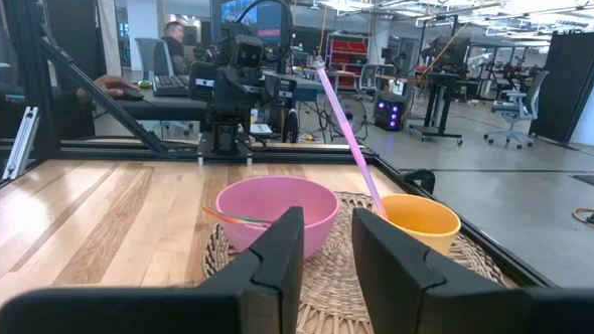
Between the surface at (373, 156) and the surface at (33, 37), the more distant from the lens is the surface at (373, 156).
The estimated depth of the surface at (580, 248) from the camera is 216.7cm.
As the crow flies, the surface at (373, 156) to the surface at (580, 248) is 223.3cm.
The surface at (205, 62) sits 54.8cm from the camera.
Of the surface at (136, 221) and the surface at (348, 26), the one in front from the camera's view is the surface at (136, 221).
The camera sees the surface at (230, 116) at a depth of 71.7cm.
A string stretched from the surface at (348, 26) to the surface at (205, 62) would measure 555.2cm.
